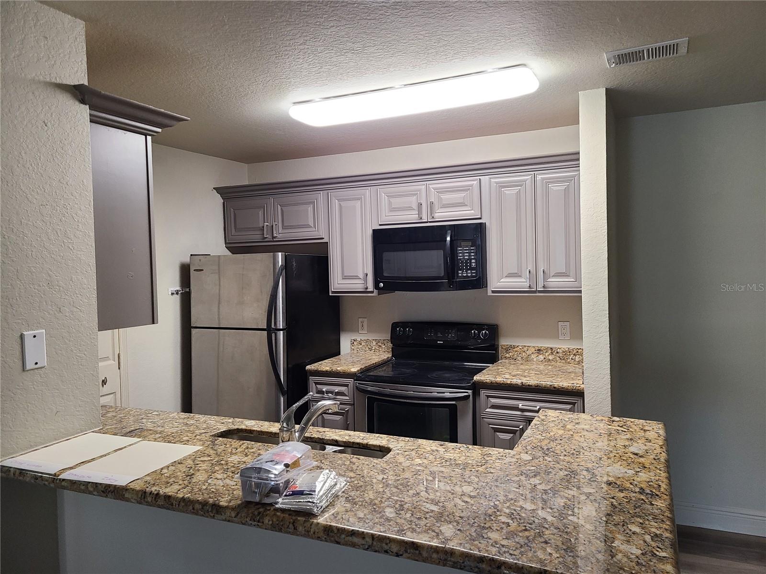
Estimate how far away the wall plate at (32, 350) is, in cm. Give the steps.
Edge pixels: (33, 331), (35, 369)
Real size ≈ 11.9 cm
Size in the image = √((35 - 33)² + (369 - 331)²) = 38 px
Focal length ≈ 580 px
Distance from the camera = focal length × real size / size in the image = 580 × 11.9 / 38 = 181.6 cm
